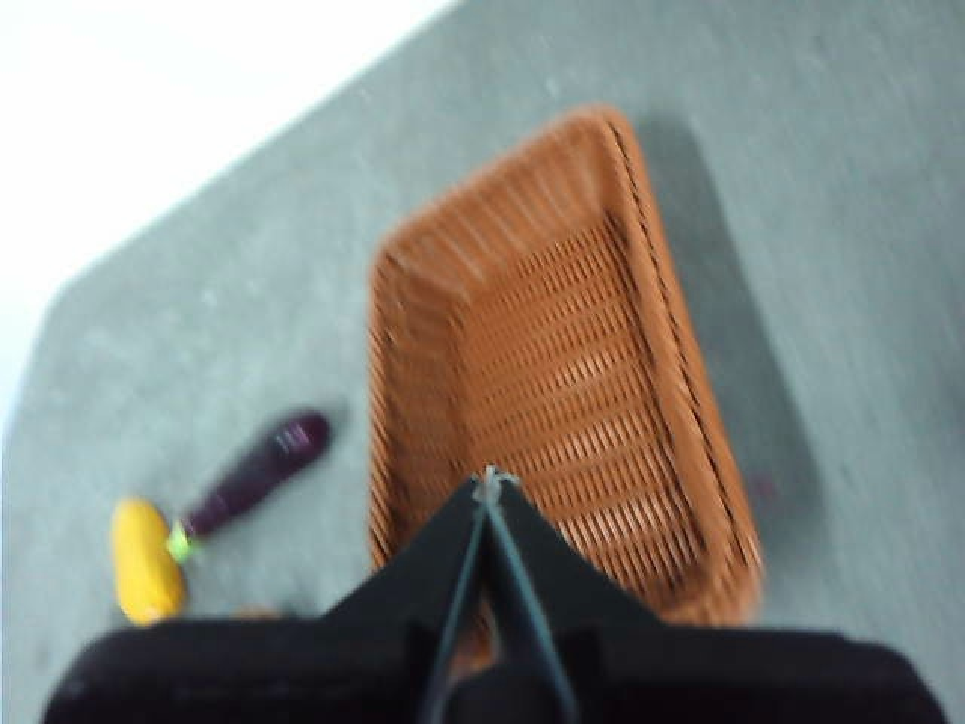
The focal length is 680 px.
How far must the jaws travel forward to reach the level of the basket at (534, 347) (centimetres)?

27.9 cm.

Do I correct left or right to get aligned with the basket?

From what I can see, right.

